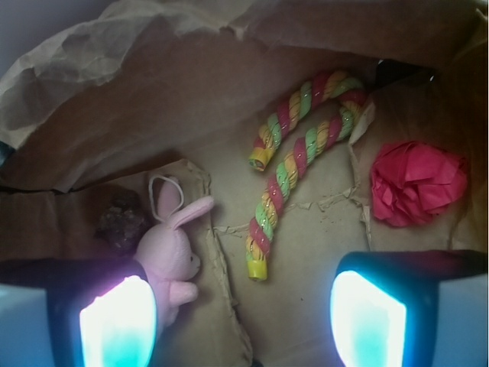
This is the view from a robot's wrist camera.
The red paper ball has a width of 0.053 m.
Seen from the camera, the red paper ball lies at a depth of 0.139 m.
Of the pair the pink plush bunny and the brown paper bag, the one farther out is the pink plush bunny.
